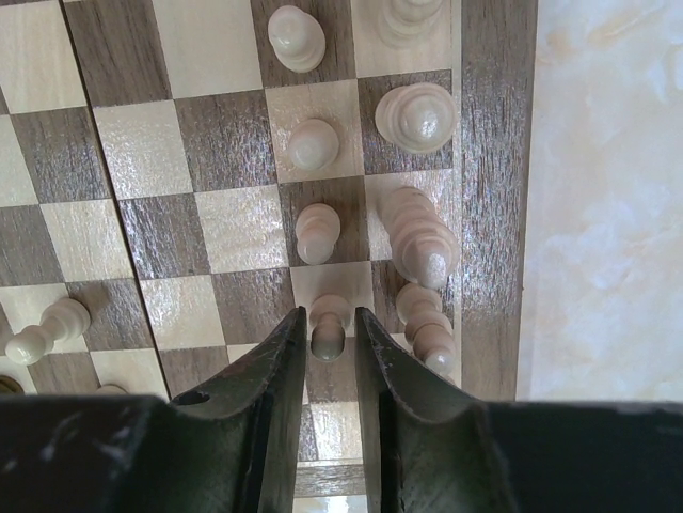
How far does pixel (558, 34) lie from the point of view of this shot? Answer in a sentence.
From the lens, pixel (558, 34) is about 148 mm away.
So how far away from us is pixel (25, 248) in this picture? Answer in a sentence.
The photo places pixel (25, 248) at a depth of 155 mm.
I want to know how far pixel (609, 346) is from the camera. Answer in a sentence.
The camera is separated from pixel (609, 346) by 189 mm.
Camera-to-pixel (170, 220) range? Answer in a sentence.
Pixel (170, 220) lies at roughly 149 mm from the camera.
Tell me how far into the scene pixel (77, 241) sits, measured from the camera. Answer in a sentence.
The photo places pixel (77, 241) at a depth of 153 mm.
